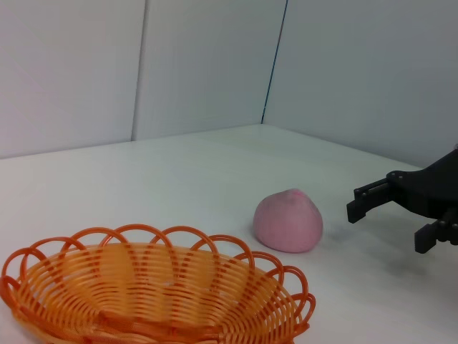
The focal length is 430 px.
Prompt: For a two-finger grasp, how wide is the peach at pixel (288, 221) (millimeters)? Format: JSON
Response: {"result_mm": 62}

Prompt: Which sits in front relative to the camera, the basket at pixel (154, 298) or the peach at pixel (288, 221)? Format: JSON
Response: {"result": "basket"}

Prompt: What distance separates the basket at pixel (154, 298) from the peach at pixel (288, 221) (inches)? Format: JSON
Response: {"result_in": 5.7}

